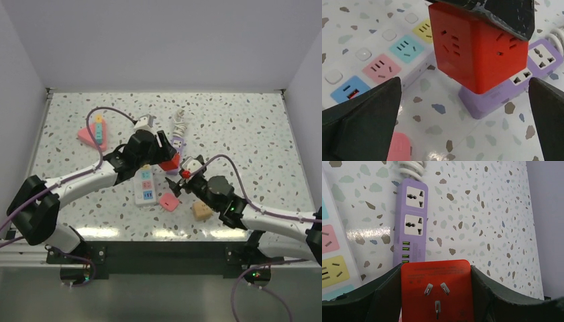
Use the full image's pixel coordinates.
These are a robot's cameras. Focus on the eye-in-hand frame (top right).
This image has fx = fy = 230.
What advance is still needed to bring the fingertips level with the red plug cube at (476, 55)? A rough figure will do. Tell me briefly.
Approximately 17 mm.
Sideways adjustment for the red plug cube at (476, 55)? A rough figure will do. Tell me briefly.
Close to 8 mm to the right.
